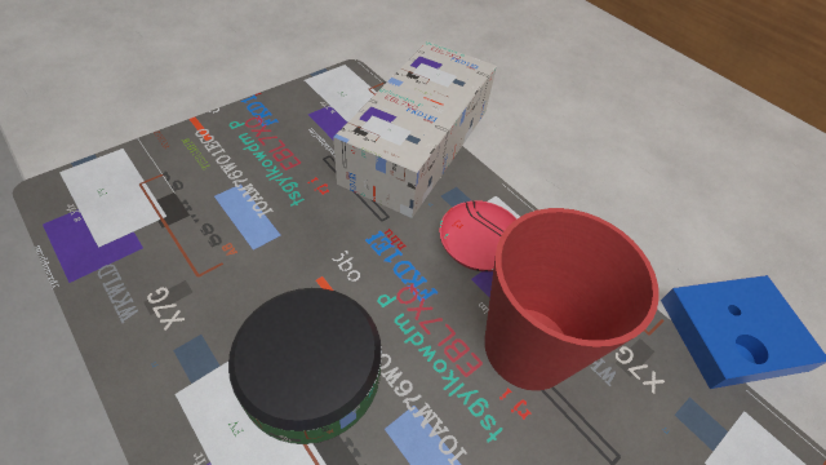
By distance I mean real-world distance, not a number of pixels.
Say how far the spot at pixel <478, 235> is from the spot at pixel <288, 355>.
approximately 17.0 centimetres

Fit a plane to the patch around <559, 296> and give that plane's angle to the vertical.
approximately 8 degrees

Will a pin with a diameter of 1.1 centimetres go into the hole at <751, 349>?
yes

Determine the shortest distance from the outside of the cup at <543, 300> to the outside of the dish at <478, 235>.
approximately 2.4 centimetres

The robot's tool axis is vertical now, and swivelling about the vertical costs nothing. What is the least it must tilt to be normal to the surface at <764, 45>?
approximately 90 degrees

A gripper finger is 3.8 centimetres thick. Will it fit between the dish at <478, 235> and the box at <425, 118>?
no

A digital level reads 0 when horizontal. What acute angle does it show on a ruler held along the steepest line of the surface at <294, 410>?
approximately 0 degrees

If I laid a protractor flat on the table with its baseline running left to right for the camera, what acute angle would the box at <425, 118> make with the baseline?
approximately 62 degrees

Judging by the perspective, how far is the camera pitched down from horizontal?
approximately 52 degrees

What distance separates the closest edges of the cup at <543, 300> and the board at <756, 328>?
approximately 7.7 centimetres

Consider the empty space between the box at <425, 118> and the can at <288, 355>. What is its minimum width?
approximately 9.8 centimetres

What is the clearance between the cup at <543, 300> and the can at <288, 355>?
approximately 6.5 centimetres

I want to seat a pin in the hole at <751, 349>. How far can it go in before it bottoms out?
approximately 1.4 centimetres

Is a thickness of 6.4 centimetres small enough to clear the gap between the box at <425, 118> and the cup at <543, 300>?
yes

